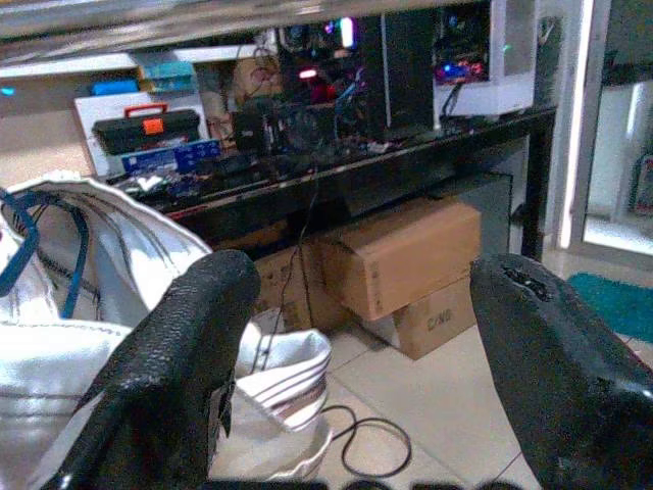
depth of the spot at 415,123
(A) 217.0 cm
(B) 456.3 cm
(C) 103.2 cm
C
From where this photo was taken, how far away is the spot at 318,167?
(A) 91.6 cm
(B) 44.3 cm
A
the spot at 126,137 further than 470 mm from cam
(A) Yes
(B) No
A
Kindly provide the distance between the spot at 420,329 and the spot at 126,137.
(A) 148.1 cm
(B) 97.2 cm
B
